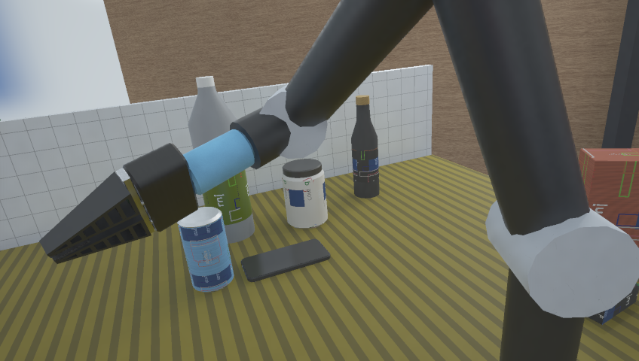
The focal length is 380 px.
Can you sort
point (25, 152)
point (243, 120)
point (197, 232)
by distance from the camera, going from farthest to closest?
point (25, 152), point (197, 232), point (243, 120)

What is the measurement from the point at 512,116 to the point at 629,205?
0.468 metres

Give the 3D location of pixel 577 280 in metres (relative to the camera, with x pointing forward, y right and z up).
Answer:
(0.254, 0.171, -0.066)

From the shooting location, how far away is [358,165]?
868mm

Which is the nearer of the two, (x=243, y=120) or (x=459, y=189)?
(x=243, y=120)

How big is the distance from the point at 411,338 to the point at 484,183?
0.548 metres

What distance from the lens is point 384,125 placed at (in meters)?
1.083

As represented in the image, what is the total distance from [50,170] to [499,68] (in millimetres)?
895

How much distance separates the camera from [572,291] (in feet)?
0.843

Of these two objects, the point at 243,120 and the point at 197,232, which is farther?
the point at 197,232

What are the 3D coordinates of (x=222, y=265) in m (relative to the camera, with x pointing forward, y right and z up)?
(0.594, -0.150, -0.132)

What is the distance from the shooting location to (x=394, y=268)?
0.620m

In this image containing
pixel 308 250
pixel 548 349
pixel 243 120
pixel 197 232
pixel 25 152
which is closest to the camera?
pixel 548 349

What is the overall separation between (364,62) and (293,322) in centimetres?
37.0

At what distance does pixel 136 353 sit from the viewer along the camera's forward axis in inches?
19.38

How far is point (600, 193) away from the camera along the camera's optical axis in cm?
55.7

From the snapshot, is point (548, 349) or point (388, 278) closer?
point (548, 349)

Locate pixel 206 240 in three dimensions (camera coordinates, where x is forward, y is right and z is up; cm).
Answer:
(56.7, -16.7, -8.9)

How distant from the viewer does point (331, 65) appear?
311mm

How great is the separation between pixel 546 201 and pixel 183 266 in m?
0.597

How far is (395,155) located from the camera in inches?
44.39

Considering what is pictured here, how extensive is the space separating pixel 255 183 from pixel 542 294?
80.0 cm

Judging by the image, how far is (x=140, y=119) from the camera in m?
0.845
